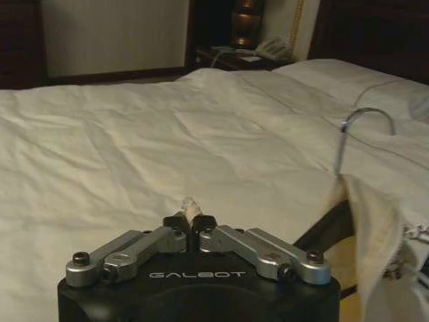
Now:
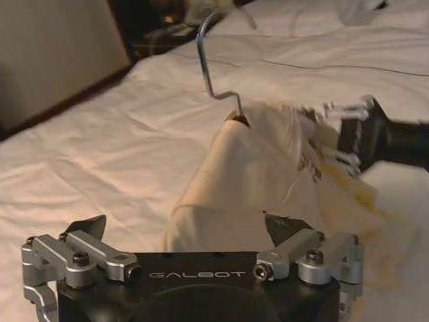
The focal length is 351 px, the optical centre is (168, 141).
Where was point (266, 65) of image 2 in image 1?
[323, 123]
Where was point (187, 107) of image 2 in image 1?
[232, 129]
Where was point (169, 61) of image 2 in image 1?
[229, 80]
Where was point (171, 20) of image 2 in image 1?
[243, 43]
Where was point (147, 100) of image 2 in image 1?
[195, 107]
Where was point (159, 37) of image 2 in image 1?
[225, 54]
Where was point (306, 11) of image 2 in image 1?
[379, 89]
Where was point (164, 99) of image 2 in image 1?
[212, 112]
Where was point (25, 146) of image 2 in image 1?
[67, 98]
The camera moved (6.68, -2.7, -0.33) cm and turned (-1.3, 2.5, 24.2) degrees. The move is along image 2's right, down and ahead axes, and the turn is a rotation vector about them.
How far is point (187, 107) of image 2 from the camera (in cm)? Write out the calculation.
Same point in image 1: (232, 129)
Lens distortion: small
With the camera's turn undone = (232, 129) rotated by (1.3, -2.5, -24.2) degrees = (205, 99)
Disparity in x = 205 - 187 = 18 px
Pixels from centre = 205 - 168 = 37 px
Depth = (focal length * move right - pixels from centre * move ahead) / disparity = (351 * 6.68 - 37 * (-0.33)) / 18 = (2344.68 - (-12.21)) / 18 = 2356.89 / 18 = 130.9 cm
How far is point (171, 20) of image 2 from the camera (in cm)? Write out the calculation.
Same point in image 1: (243, 43)
Lens distortion: small
With the camera's turn undone = (243, 43) rotated by (1.3, -2.5, -24.2) degrees = (180, 16)
Disparity in x = 180 - 171 = 9 px, too small to triangulate
Depth by eye ~ 266.5 cm
